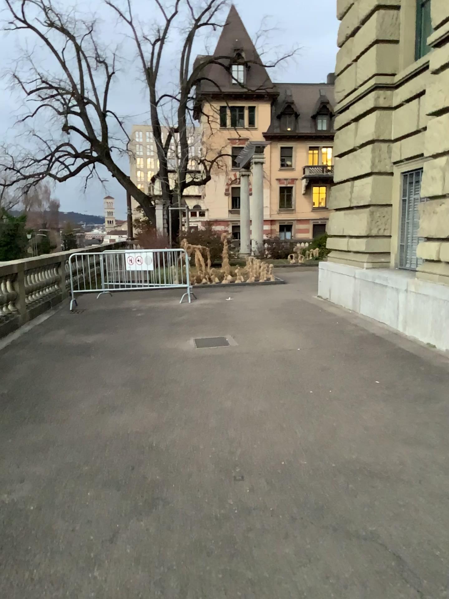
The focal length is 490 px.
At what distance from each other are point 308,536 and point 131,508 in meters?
0.96

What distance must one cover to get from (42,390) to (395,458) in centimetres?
322

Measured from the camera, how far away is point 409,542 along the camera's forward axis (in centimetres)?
230

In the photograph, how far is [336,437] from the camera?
3.44 m

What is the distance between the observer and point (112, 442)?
11.5 feet

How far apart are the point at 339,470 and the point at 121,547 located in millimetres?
1349

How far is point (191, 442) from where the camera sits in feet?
11.3

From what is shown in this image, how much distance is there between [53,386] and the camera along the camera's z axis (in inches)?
190

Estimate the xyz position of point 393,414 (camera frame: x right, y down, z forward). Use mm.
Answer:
(1297, 928, 3789)

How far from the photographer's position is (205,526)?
8.16ft

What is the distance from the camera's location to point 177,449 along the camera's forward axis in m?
3.35

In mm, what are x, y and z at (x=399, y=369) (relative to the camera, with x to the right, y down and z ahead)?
(1722, 749, 4832)

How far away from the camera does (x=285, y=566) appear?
218cm

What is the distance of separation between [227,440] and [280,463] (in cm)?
50

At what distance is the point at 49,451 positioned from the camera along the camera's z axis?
3.39 m

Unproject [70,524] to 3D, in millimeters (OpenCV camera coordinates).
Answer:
(-790, 1190, 2549)
